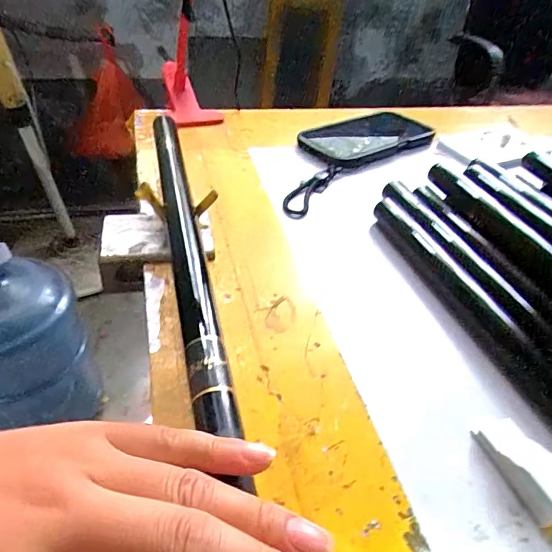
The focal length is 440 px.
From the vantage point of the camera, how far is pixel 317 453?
0.218m

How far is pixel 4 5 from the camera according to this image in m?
1.158

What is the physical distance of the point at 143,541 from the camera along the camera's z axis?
0.415ft

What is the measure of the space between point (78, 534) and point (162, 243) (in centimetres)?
21.8

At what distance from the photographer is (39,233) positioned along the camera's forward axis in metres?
1.363

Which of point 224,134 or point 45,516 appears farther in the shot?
point 224,134

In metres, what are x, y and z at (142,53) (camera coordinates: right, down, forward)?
(-0.418, -0.694, 1.362)

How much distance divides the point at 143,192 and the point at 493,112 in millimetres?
527

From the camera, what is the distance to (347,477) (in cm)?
21.1

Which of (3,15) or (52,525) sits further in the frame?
(3,15)

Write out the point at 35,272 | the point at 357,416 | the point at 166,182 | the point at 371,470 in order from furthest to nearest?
the point at 35,272 > the point at 166,182 > the point at 357,416 > the point at 371,470

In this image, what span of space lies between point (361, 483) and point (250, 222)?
218mm

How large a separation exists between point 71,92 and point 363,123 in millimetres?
1099

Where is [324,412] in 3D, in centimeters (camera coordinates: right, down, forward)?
(2.6, 7.4, 23.6)

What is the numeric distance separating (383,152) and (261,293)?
0.256 meters

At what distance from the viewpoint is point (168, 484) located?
0.488 feet

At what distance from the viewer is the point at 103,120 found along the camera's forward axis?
1.271 metres

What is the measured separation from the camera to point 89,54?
1.202 m

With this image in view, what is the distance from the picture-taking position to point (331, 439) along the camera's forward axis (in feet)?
0.738

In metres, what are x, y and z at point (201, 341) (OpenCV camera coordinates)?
(-0.037, 0.032, 0.217)

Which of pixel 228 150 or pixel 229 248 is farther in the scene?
pixel 228 150

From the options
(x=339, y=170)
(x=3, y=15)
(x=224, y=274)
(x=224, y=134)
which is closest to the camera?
(x=224, y=274)

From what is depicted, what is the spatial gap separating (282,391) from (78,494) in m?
0.124
